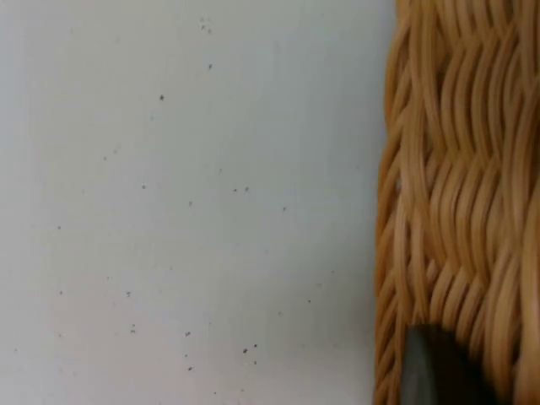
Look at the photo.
From the surface at [81, 138], how far is the surface at [148, 174]? (in centimetres) Format: JSON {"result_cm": 2.0}
Quick check: how far is the surface at [92, 271] from the surface at [489, 339]? (in centimetres) Format: JSON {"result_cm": 10.2}
Is the gap between the camera and the surface at [19, 186] smaller than 6.9 centimetres? Format: JSON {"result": false}
Say the depth of the surface at [92, 271]. (in centimetres) Format: JSON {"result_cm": 14.5}
What distance separates the surface at [78, 386] from the surface at [79, 378]? (in centimetres) Format: JSON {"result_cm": 0.2}
Depth to the surface at [81, 138], please. (in centimetres) Format: JSON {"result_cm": 13.8}
Pick the nearer of the surface at [489, 339] and the surface at [79, 378]. Format: JSON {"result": "surface at [489, 339]"}
What's the camera's distance to the surface at [78, 386]? (in centimetres) Format: JSON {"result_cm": 14.9}
